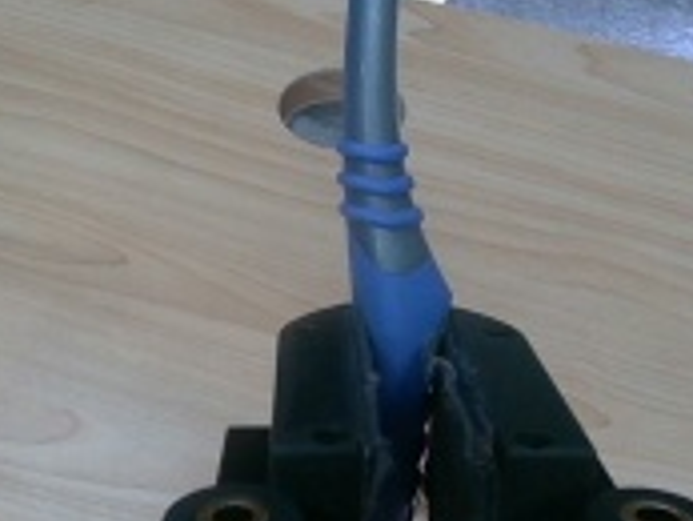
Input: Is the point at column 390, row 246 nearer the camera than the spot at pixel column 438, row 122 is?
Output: Yes.
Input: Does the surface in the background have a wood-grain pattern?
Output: Yes, it does.
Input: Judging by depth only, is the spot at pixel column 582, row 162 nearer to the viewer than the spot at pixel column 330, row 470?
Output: No.
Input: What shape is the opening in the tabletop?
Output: The opening is round.
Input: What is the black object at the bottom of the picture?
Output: It is a gripper with two black jaws.
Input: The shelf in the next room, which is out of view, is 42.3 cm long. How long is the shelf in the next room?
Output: 42.3 cm
